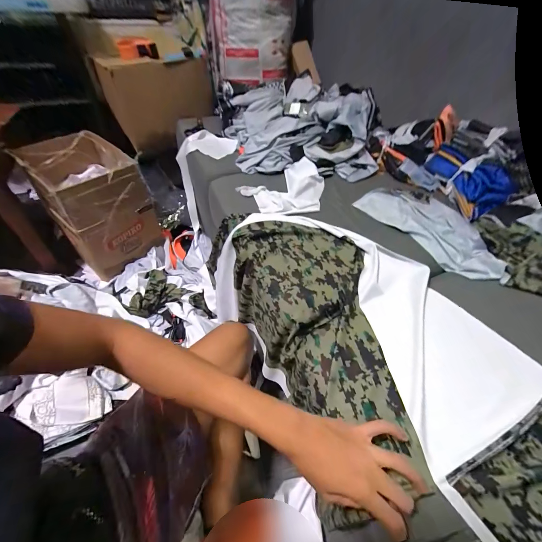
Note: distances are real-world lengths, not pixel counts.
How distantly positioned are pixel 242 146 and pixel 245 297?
550 millimetres

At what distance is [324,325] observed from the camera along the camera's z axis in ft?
1.53

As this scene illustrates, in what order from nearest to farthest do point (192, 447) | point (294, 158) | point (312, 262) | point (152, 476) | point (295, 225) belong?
point (152, 476) → point (192, 447) → point (312, 262) → point (295, 225) → point (294, 158)

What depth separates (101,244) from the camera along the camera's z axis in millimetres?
809

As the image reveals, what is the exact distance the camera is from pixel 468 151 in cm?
74.1

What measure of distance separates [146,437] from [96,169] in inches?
39.40

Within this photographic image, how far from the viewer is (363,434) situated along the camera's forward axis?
0.967 feet

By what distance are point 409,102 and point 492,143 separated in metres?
0.71

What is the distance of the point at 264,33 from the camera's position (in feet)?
3.52

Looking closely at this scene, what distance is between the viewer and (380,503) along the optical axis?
10.23 inches

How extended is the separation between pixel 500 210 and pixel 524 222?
0.10 m

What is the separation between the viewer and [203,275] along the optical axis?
90.0 centimetres

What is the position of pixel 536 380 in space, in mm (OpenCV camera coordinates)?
(406, 167, 398)

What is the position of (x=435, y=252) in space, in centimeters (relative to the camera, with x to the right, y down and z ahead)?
(37.0, -4.1, 58.6)

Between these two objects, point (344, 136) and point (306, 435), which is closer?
point (306, 435)

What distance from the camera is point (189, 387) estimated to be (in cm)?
30.4

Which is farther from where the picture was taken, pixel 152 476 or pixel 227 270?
pixel 227 270

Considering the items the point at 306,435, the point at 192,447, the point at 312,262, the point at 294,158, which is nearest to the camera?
the point at 306,435

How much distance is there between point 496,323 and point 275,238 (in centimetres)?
56.0

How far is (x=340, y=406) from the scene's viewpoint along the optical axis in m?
0.36

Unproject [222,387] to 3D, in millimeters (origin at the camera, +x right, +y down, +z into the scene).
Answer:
(-57, 137, 305)

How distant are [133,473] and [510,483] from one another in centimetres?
46.0

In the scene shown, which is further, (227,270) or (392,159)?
(392,159)
